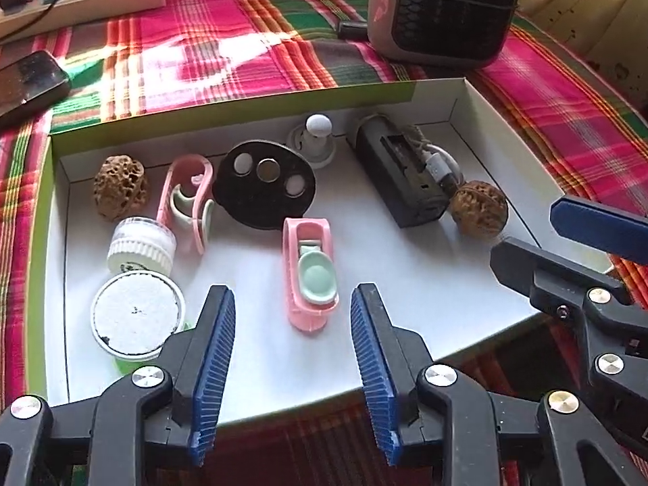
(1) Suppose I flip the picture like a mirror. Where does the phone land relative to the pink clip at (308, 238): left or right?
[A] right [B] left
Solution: A
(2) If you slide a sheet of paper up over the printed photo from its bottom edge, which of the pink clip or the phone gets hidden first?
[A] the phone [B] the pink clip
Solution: B
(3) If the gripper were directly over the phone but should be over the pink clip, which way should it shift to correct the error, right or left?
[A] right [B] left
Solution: A
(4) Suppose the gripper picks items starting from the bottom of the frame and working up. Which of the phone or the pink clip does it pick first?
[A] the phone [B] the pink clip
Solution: B
